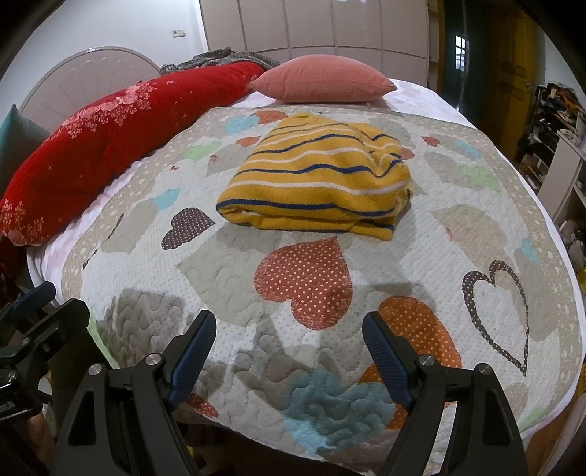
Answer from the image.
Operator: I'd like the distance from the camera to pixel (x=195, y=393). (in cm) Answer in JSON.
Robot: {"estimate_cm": 15.1}
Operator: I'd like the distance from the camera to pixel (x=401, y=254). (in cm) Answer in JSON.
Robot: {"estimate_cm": 20.1}
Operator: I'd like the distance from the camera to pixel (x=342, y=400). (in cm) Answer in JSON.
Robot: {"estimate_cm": 13.5}
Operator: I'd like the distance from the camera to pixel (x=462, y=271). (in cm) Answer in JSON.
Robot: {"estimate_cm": 17.7}
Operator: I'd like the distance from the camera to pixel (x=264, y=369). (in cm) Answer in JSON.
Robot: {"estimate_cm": 15.2}
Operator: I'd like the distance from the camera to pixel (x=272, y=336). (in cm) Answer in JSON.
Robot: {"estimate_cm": 16.6}
